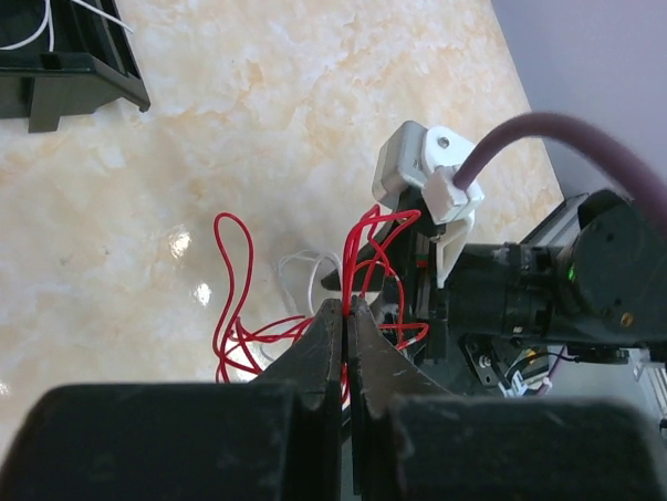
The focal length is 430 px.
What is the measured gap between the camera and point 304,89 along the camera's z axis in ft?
1.24

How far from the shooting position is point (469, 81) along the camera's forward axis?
53.5cm

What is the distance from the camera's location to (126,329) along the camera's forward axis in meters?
0.27

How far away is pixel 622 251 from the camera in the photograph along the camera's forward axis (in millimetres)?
181

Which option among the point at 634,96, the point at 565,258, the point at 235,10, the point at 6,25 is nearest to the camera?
the point at 565,258

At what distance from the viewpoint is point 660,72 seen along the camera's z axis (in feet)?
1.81

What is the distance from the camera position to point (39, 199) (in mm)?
252

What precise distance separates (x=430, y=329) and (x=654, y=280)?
11.0cm

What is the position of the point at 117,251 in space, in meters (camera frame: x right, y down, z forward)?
(-0.135, 0.001, 0.272)

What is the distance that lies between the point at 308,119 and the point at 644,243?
0.27 metres

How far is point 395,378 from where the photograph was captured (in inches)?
3.15

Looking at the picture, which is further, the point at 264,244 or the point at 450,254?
the point at 264,244

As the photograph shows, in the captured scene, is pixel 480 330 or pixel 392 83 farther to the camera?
pixel 392 83

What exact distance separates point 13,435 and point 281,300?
177 mm

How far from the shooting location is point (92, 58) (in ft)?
0.68

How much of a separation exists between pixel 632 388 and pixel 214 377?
0.69 m

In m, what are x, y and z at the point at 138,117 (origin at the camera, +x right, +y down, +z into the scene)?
(-0.130, -0.089, 0.291)

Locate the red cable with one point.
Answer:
(347, 278)
